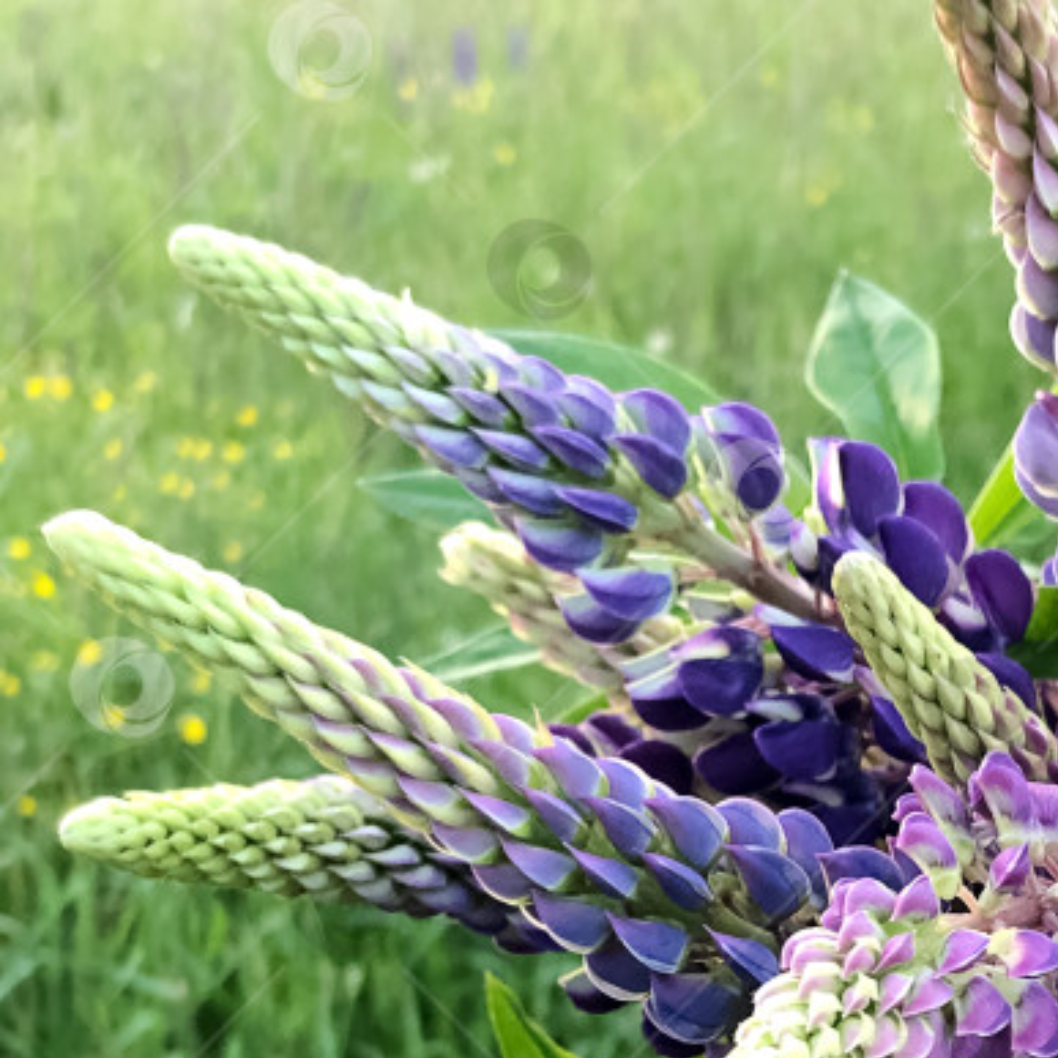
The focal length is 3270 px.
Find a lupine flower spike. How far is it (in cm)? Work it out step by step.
Position in the image: (501, 791)
Endpoints: (47, 529), (775, 960)
Span in the image = sqrt((775 - 47)^2 + (960 - 529)^2) = 846 px
Actual span: about 14.8 cm
Distance from the camera = focal length * actual span / span in the image = 3270 * 14.8 / 846 = 57.2 cm
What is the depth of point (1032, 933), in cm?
54.0
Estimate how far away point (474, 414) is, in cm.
60.5
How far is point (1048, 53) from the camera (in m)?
0.578
